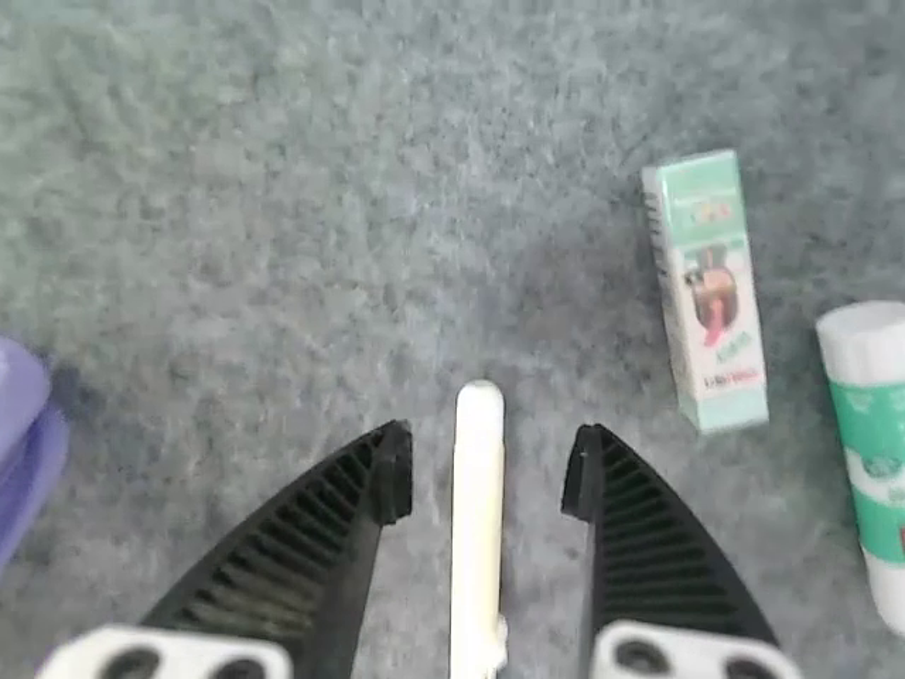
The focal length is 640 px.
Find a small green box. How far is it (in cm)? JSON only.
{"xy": [707, 290], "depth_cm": 13.8}
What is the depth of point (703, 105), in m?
0.146
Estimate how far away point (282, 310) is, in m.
0.153
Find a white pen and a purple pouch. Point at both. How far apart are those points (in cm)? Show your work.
White pen: pixel (480, 525), depth ≈ 16.0 cm
Purple pouch: pixel (21, 440), depth ≈ 14.3 cm
Gap across the image ≈ 10.6 cm
Depth gap = 16.0 − 14.3 = 1.7 cm
Straight-line distance = √(gap across the image² + depth gap²) = √(10.6² + 1.7²) = 10.7 cm
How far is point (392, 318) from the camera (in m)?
0.154
